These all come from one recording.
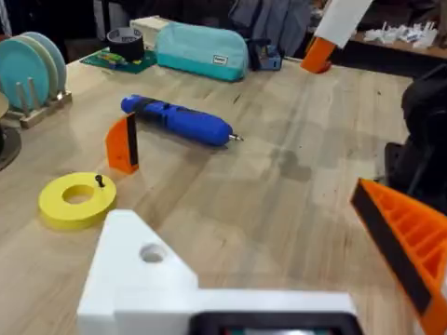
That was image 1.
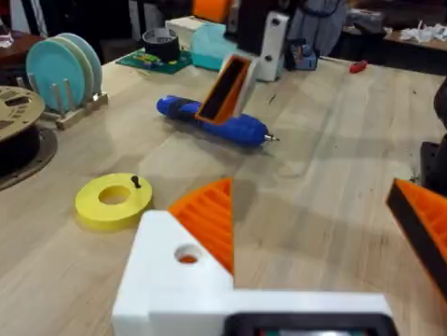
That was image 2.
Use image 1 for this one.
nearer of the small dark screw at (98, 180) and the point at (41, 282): point at (41, 282)
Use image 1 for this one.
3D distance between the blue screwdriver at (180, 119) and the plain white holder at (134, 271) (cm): 42.5
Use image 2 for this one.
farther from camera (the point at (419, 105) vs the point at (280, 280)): point at (419, 105)
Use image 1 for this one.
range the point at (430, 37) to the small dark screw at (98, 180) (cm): 196.6
